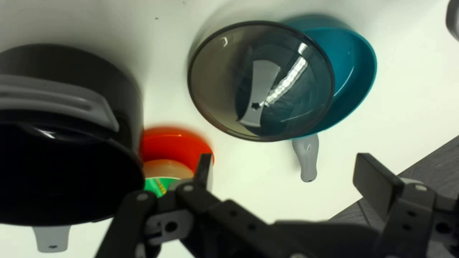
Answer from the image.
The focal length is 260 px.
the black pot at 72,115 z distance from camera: 0.132 m
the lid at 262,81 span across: 0.108 m
